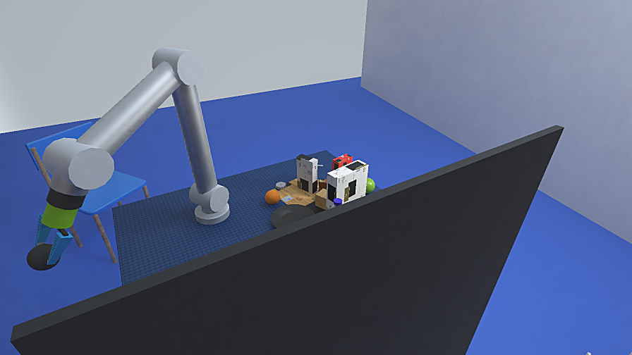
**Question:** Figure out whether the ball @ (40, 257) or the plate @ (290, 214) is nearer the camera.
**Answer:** ball

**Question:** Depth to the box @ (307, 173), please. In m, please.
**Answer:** 1.45

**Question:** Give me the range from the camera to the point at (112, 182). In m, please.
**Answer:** 2.35

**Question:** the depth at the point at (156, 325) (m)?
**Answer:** 0.42

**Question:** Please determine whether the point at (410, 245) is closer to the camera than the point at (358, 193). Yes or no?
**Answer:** yes

